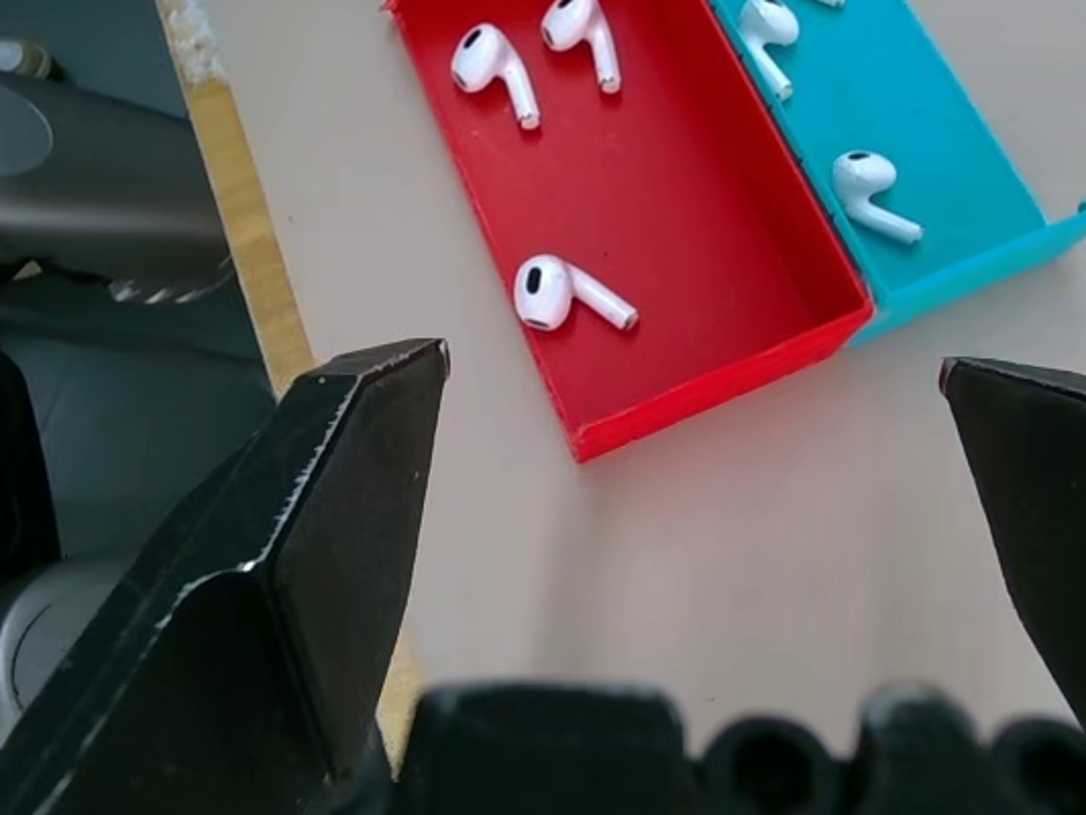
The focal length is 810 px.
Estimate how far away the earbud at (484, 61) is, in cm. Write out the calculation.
Physical span ≈ 2.4 cm
Endpoints: (458, 45), (532, 92)
Span in the image = √((532 - 458)² + (92 - 45)²) = 88 px
Depth = focal length × physical span / span in the image = 810 × 2.4 / 88 = 22.1 cm
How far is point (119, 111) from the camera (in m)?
0.402
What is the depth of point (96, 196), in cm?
38.3
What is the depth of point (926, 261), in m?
0.225
